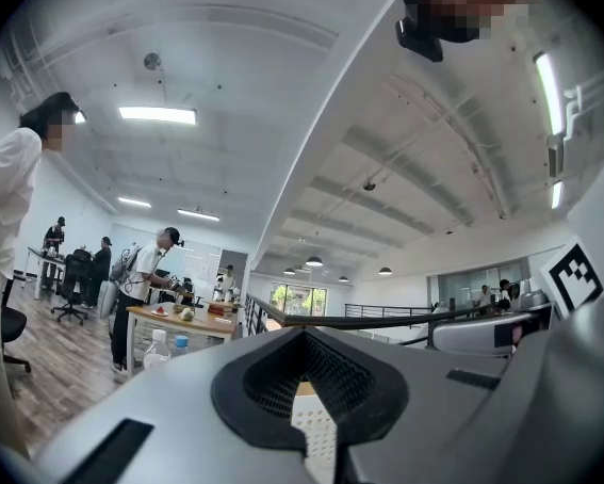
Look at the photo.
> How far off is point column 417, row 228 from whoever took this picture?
Around 478.4 cm.
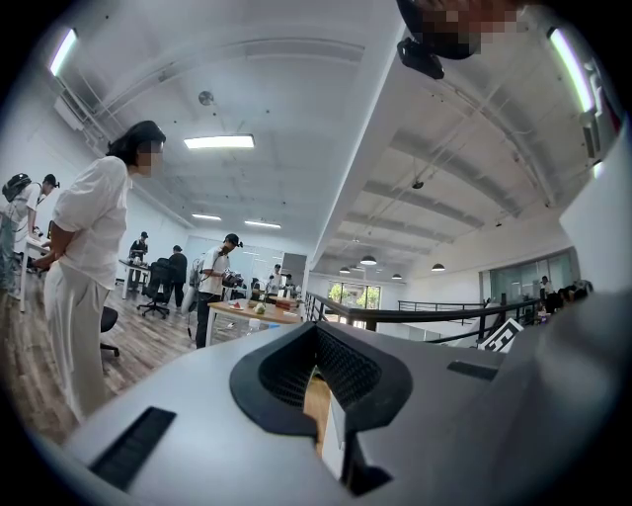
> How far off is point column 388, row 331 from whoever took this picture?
Around 667.8 cm.
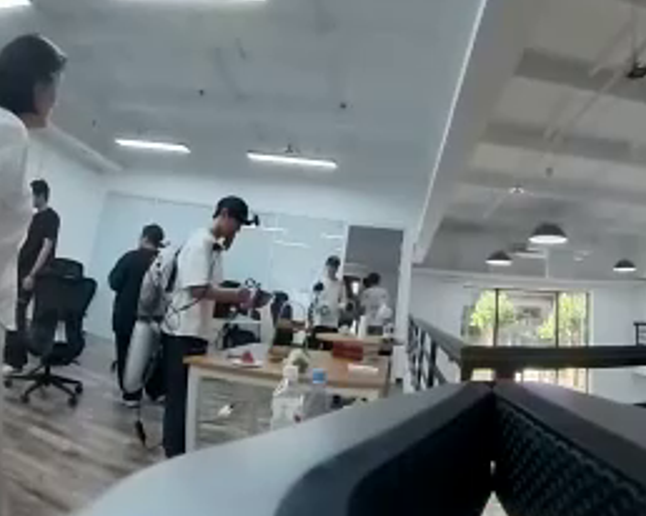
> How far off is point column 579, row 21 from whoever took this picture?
Around 239.8 cm.
